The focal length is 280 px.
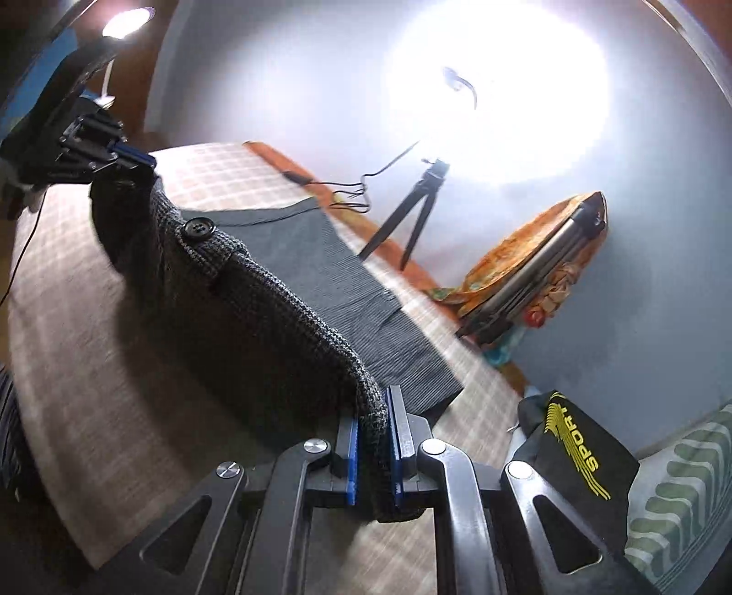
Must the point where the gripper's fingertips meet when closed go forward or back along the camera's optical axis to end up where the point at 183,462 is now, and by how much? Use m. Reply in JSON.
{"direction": "forward", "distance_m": 0.045}

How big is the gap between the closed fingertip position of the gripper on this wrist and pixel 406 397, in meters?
0.20

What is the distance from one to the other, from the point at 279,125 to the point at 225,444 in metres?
0.70

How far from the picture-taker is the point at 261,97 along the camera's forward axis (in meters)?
0.55

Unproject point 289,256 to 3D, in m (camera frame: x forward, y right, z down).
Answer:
(0.359, -0.105, -0.079)

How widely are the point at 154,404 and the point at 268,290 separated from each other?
0.636ft

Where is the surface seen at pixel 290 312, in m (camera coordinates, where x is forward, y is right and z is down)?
(0.104, -0.029, -0.002)

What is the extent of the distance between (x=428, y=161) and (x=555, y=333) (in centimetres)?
36.3

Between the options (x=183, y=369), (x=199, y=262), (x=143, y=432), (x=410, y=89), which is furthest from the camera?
(x=410, y=89)

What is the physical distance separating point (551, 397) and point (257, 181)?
64.4cm

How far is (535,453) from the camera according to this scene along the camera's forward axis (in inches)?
10.38

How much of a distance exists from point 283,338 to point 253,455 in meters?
0.17

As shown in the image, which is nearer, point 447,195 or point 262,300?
point 262,300

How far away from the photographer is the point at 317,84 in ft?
1.50

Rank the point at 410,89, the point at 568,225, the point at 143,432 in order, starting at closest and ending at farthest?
the point at 143,432 < the point at 568,225 < the point at 410,89

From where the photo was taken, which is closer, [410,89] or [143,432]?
[143,432]

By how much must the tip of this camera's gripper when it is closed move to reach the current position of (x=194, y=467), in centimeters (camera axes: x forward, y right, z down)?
(4.8, -14.7, 8.9)

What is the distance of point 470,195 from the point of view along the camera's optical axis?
42.1 cm

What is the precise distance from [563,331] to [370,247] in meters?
0.37

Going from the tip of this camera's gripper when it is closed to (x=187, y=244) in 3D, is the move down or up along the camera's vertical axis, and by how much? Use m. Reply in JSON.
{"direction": "up", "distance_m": 0.067}

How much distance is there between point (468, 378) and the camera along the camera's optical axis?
39.9 cm

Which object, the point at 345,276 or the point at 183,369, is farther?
the point at 345,276

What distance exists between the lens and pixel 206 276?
0.10 m

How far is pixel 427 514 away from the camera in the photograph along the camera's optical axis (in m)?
0.24

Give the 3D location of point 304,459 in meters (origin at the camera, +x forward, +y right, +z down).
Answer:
(0.070, -0.018, 0.040)

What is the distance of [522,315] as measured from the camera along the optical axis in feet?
1.31

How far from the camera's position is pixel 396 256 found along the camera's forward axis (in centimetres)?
51.6
